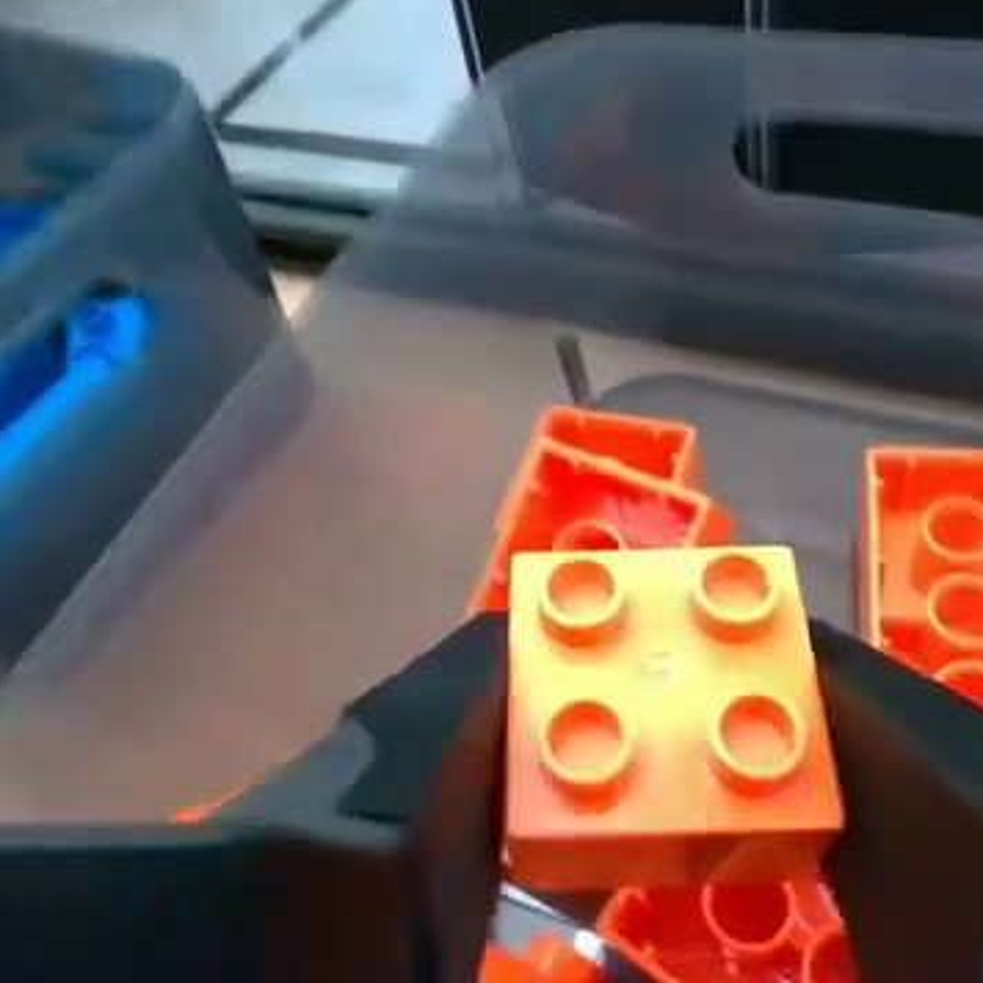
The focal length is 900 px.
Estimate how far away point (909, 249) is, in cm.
17.6
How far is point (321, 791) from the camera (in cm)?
6.3
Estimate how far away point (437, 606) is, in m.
0.20
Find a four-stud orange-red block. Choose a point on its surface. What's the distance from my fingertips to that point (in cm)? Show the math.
Where the fingertips would meet: pixel (671, 641), depth: about 10.9 cm
Four-stud orange-red block: pixel (669, 749), depth: about 8.6 cm
Forward = object depth - fingertip depth = 8.6 - 10.9 = -2.3 cm
Right of the fingertips: about -0.2 cm
Down from the fingertips: about 0.7 cm
Total distance = sqrt(forward^2 + right^2 + down^2) = sqrt((-2.3)^2 + (-0.2)^2 + 0.7^2) = 2.4 cm
